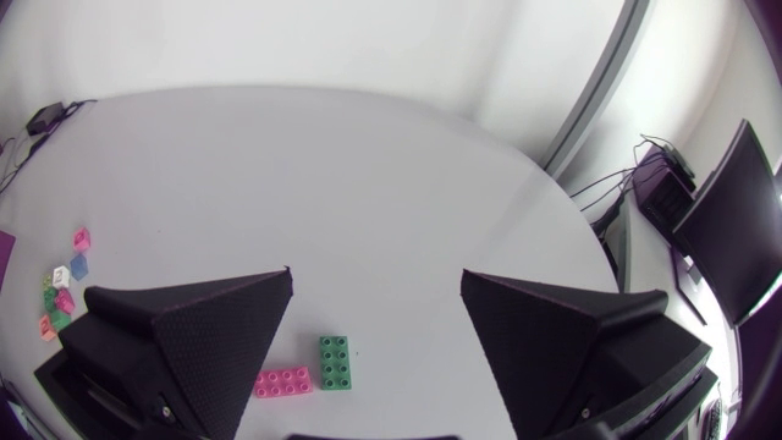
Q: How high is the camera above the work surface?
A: The camera is 33.4 cm above the work surface.
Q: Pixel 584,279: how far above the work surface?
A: Pixel 584,279 is 0.0 cm above the work surface.
